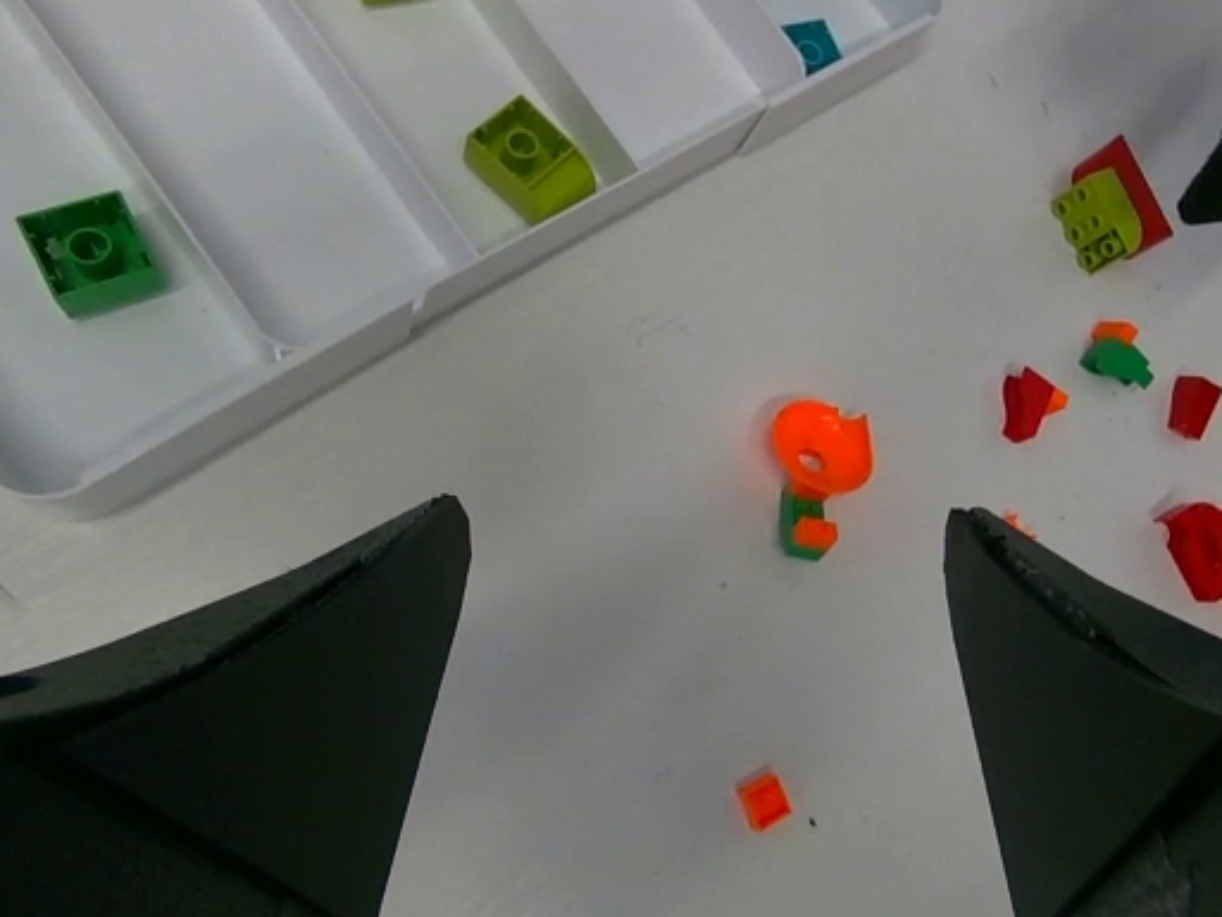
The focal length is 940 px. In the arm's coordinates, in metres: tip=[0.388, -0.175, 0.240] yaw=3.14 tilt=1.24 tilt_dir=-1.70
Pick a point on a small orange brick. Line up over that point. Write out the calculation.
Small orange brick: pixel (761, 791)
Going straight down, the gripper lands at: (511, 641)
Error right in the picture ≈ 0.102 m
Error up in the picture ≈ -0.054 m
Picture right, in the arm's axes = (cos(yaw), sin(yaw)) = (cos(3.14), sin(3.14)) = (-1.000, 0.002)
Picture up, in the arm's axes = (-sin(yaw), cos(yaw)) = (-0.002, -1.000)
Move = error right × picture right + error up × picture up = 0.102 × (-1.000, 0.002) + (-0.054) × (-0.002, -1.000) = (-0.102, 0.054) m
Target = tip + move = (0.388, -0.175) + (-0.102, 0.054) = (0.286, -0.121) m
Distance to move = √((-0.102)² + 0.054²) = 0.115 m
Lined up already (within 0.02 m)? 0.115 ≥ 0.02, so no
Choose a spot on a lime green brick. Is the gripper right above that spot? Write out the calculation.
Lime green brick: pixel (1101, 225)
Going straight down, the gripper lands at: (511, 641)
Error right in the picture ≈ 0.287 m
Error up in the picture ≈ 0.227 m
Picture right, in the arm's axes = (cos(yaw), sin(yaw)) = (cos(3.14), sin(3.14)) = (-1.000, 0.002)
Picture up, in the arm's axes = (-sin(yaw), cos(yaw)) = (-0.002, -1.000)
Move = error right × picture right + error up × picture up = 0.287 × (-1.000, 0.002) + 0.227 × (-0.002, -1.000) = (-0.287, -0.226) m
Target = tip + move = (0.388, -0.175) + (-0.287, -0.226) = (0.101, -0.401) m
Distance to move = √((-0.287)² + (-0.226)²) = 0.365 m
Lined up (within 0.02 m)? 0.365 ≥ 0.02, so no
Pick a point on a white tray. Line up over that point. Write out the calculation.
White tray: pixel (184, 58)
Going straight down, the gripper lands at: (511, 641)
Error right in the picture ≈ -0.147 m
Error up in the picture ≈ 0.213 m
Picture right, in the arm's axes = (cos(yaw), sin(yaw)) = (cos(3.14), sin(3.14)) = (-1.000, 0.002)
Picture up, in the arm's axes = (-sin(yaw), cos(yaw)) = (-0.002, -1.000)
Move = error right × picture right + error up × picture up = -0.147 × (-1.000, 0.002) + 0.213 × (-0.002, -1.000) = (0.147, -0.213) m
Target = tip + move = (0.388, -0.175) + (0.147, -0.213) = (0.535, -0.388) m
Distance to move = √(0.147² + (-0.213)²) = 0.259 m
Lined up already (within 0.02 m)? 0.259 ≥ 0.02, so no
